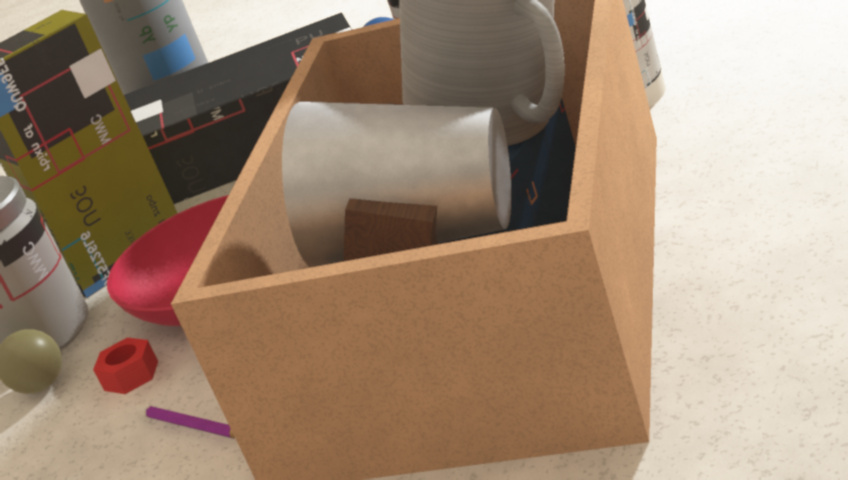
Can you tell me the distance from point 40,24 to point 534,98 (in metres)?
0.355

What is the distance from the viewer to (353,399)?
0.654 metres

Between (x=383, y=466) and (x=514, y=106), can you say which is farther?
(x=514, y=106)

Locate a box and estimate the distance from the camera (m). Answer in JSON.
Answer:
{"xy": [77, 146], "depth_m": 0.913}

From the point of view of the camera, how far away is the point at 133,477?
743mm

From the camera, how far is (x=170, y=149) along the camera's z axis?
101.0 centimetres

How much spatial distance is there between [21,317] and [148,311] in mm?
95

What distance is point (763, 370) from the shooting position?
2.162 feet

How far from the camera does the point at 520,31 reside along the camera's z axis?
0.729m

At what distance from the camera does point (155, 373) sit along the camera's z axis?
0.829 metres

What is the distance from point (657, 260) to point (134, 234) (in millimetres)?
383

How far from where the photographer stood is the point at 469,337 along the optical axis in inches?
24.54

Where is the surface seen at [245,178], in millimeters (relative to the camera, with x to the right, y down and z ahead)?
(-96, -33, 734)

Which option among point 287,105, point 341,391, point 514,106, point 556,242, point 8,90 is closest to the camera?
point 556,242

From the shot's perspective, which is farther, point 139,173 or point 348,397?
point 139,173

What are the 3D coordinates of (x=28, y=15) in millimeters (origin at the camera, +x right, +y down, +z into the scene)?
(-467, -265, 1611)

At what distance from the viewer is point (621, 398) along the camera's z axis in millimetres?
629

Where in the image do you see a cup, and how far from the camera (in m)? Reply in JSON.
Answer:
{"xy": [392, 169], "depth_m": 0.668}

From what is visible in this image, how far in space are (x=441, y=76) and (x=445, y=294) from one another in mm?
173
